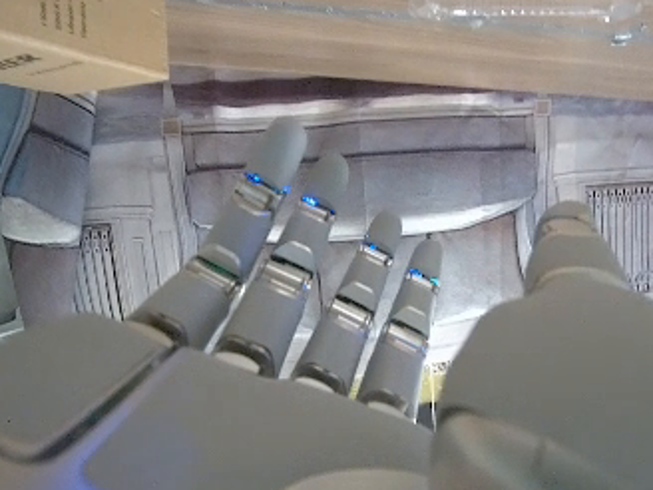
The 3D distance between point [446, 303] and point [164, 263] comes to four hundred fifty-eight millimetres.
Between point [351, 58] and point [446, 303], the one lying at greater depth is point [446, 303].
The estimated depth of point [164, 263] from the camera is seven hundred seven millimetres.
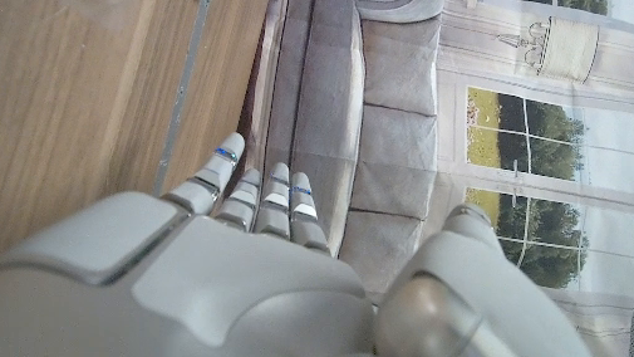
The 3D distance between point [452, 23] and point [579, 99] comes to three hundred seven millimetres.
Between point [615, 62] and point [161, 86], the one lying at greater depth is point [615, 62].
The estimated depth of point [443, 175] from the camera is five hundred eighteen millimetres.
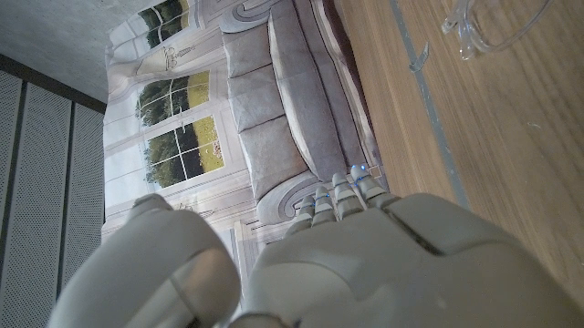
The 3D distance between point [471, 26] and point [356, 49] comes to four hundred thirty-three millimetres.
Between point [241, 43] and point [481, 38], the one lying at greater depth is point [241, 43].
The estimated depth of point [471, 26] from the camera is one hundred fifty-five millimetres.
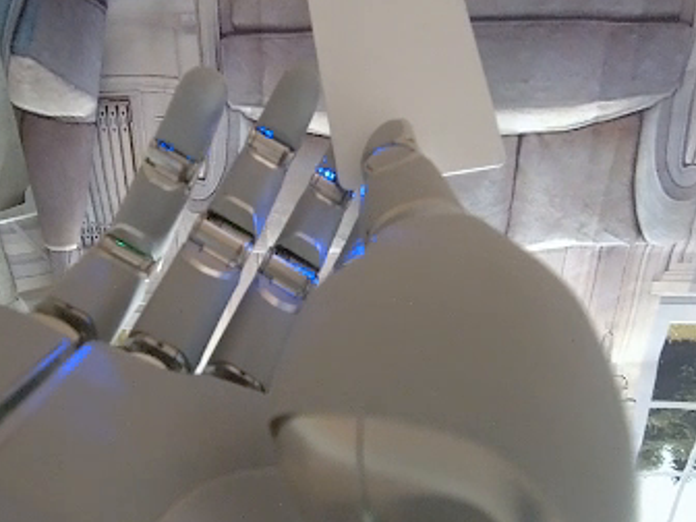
The 3D distance between point [65, 168] and point [678, 448] comes to nine hundred seventy-two millimetres.
Between point [224, 9] and point [678, 448], the one lying at greater depth is point [678, 448].
The estimated depth of point [676, 156] from the camera is six hundred fifty-seven millimetres.
